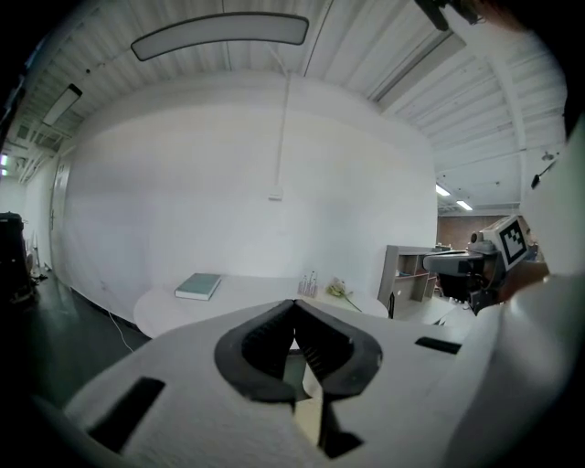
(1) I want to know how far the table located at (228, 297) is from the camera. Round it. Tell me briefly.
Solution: The distance between the lens and the table located at (228, 297) is 23 inches.
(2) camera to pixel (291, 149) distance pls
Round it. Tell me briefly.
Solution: From the viewpoint of this photo, pixel (291, 149) is 35 inches away.
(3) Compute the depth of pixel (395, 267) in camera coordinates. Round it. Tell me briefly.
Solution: Pixel (395, 267) appears at a camera distance of 35 inches.
